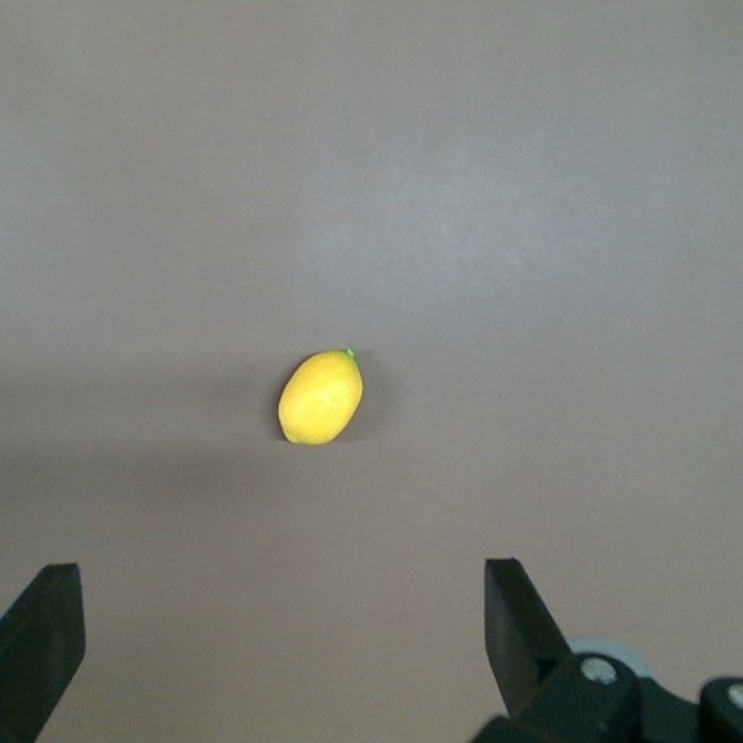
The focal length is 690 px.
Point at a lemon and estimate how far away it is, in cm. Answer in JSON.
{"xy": [320, 397], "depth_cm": 56.8}
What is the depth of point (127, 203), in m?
0.622
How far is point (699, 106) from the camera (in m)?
0.609
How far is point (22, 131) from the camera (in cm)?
62.1
